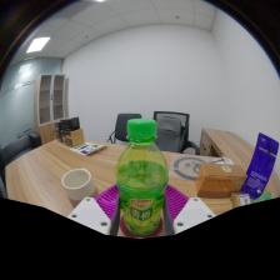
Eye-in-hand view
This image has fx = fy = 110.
Out of the white cup at (78, 183) and point (92, 75), the one further from the camera is point (92, 75).
From where the picture was taken, point (211, 119) is about 1.236 metres away.
The distance from the camera to the wooden table at (50, 163) is 0.362 metres.
The green bottle at (141, 175) sits 0.088 metres from the camera.
The z-distance from the camera to point (183, 191) is 0.263 metres.
In camera coordinates, point (94, 178) has a depth of 0.318 metres.
Seen from the camera, point (196, 95) lies at a depth of 1.223 metres.
Looking at point (91, 86) and point (205, 107), the one further back is point (91, 86).
